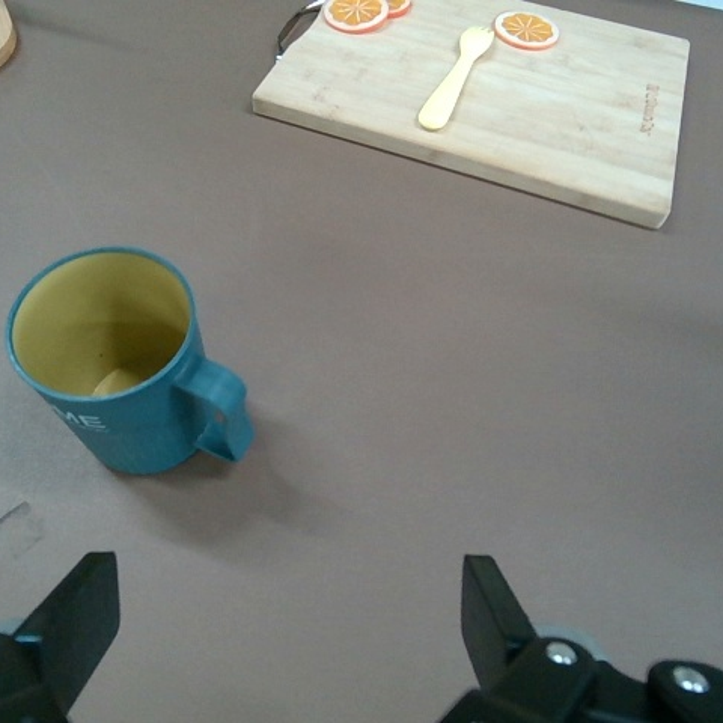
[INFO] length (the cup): 11.8 cm.
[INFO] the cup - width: 7.0 cm.
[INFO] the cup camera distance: 31.6 cm.
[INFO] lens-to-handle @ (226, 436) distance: 27.9 cm.
